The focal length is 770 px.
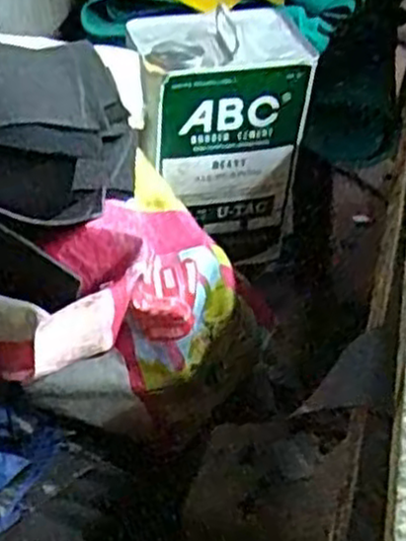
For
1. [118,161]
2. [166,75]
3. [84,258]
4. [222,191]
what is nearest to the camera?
[84,258]

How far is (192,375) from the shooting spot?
56.0 centimetres

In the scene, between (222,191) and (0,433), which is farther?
(222,191)

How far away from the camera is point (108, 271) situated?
52.0 centimetres

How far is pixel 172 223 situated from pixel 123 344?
0.10 metres

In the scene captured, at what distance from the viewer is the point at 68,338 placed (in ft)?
1.50

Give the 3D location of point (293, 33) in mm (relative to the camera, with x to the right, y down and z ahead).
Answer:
(82, -217, 735)

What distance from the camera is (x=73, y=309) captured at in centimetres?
46.9

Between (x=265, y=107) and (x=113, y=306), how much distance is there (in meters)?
0.30

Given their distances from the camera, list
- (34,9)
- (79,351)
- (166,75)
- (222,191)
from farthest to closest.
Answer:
1. (34,9)
2. (222,191)
3. (166,75)
4. (79,351)

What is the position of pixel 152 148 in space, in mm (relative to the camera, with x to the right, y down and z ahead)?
(-45, -107, 690)

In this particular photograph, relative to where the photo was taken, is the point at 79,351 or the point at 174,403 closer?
the point at 79,351

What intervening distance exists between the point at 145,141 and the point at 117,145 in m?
0.12

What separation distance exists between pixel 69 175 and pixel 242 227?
281 millimetres

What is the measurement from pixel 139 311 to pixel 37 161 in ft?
0.41

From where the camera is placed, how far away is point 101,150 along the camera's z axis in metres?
0.55

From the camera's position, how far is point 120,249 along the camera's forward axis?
51.8 centimetres

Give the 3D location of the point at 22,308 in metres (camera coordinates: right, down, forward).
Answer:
(-0.122, 0.026, 0.515)

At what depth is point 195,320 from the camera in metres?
0.53

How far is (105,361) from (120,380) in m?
0.02

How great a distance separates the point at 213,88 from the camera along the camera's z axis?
0.67 m

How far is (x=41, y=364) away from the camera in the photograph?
44.5 cm
